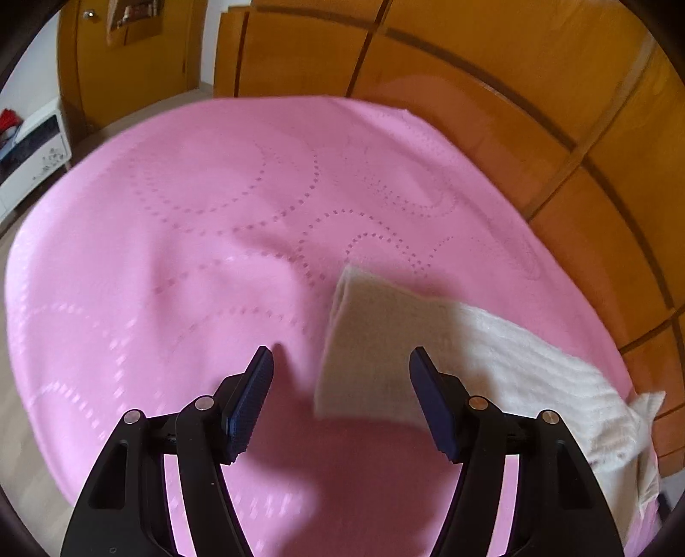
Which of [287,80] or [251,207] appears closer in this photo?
[251,207]

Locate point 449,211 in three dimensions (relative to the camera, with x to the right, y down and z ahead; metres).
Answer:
(0.101, -0.071, 0.231)

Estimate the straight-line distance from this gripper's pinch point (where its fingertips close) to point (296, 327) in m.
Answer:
0.027

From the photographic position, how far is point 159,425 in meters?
0.064

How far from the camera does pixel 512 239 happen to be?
0.265 m

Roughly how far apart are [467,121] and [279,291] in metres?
0.379

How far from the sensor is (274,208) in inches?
6.02

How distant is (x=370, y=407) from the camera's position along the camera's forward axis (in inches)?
4.90

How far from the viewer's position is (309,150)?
197 mm

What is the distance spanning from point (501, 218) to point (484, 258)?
10.3cm

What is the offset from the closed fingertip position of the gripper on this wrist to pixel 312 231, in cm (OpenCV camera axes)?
(-1.8, -6.8, 2.6)

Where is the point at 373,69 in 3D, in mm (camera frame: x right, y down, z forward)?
(52, -361, 331)

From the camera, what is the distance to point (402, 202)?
20.9 cm

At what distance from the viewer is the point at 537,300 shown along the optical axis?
227mm

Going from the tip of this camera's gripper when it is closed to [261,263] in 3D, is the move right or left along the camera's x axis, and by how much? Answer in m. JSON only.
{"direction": "left", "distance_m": 0.042}

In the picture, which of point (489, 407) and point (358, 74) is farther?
point (358, 74)

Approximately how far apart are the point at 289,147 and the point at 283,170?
0.109 feet

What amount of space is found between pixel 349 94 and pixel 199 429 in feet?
1.663

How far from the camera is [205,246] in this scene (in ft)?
0.424

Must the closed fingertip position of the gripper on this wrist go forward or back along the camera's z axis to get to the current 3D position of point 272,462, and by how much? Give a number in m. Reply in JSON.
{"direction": "back", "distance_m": 0.029}

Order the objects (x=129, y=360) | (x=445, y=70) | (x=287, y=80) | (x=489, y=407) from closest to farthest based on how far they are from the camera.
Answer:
(x=489, y=407)
(x=129, y=360)
(x=445, y=70)
(x=287, y=80)

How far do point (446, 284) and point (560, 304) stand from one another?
202 millimetres

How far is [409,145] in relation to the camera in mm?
279

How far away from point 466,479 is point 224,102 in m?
0.312

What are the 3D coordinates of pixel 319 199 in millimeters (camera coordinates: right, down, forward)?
(-16, -59, 172)

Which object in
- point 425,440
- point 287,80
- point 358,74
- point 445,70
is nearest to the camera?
point 425,440

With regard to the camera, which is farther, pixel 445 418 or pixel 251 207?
pixel 251 207
